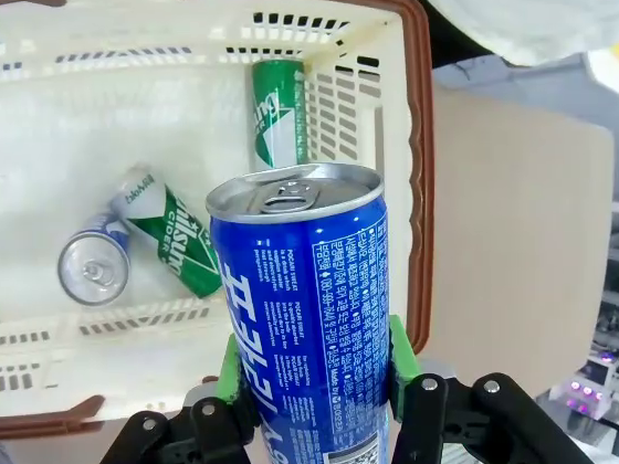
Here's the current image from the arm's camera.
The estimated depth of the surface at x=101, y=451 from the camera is 0.382 m.
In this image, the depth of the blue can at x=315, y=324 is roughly 0.103 m.
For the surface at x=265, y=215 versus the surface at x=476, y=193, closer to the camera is the surface at x=265, y=215.
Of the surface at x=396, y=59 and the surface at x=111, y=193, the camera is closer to the surface at x=396, y=59.
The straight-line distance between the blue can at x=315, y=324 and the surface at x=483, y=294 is 0.569 m.
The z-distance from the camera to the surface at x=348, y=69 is 0.318 m.
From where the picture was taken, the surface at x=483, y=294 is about 0.594 m away.
